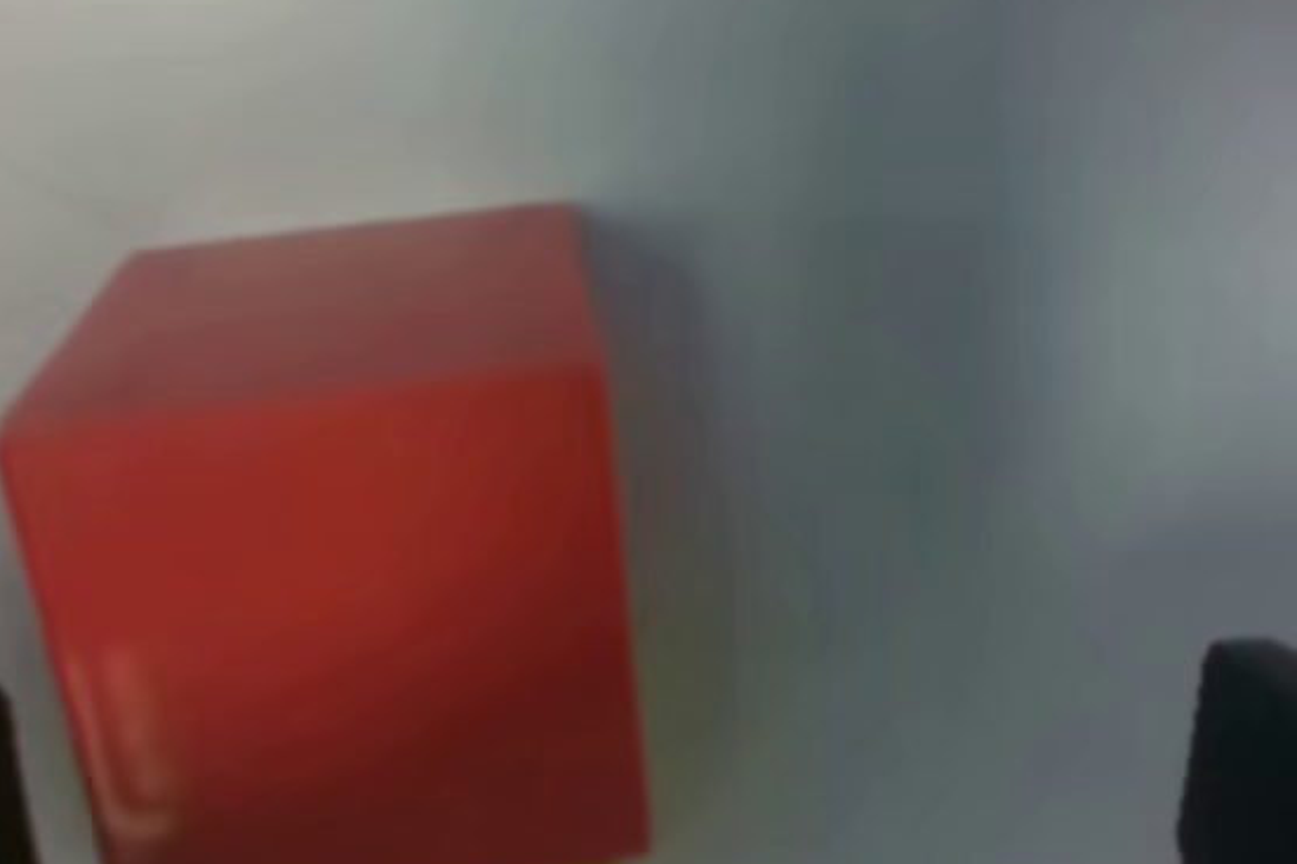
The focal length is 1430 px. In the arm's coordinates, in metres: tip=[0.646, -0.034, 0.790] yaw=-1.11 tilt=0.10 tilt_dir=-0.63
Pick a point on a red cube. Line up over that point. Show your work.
Red cube: at (342, 554)
Spot straight below the gripper: (578, 721)
Gap right in the image ~ -0.019 m
Gap up in the image ~ 0.020 m
Image right, in the arm's axes = (cos(yaw), sin(yaw)) = (cos(-1.11), sin(-1.11)) = (0.445, -0.896)
Image up, in the arm's axes = (-sin(yaw), cos(yaw)) = (0.896, 0.445)
Move = gap right * image right + gap up * image up = -0.019 * (0.445, -0.896) + 0.020 * (0.896, 0.445) = (0.009, 0.026) m
New position = tip + move = (0.646, -0.034) + (0.009, 0.026) = (0.655, -0.008) m
Distance to move = sqrt(0.009**2 + 0.026**2) = 0.028 m
Lined up before moving (within 0.02 m)? 0.028 >= 0.02, so no
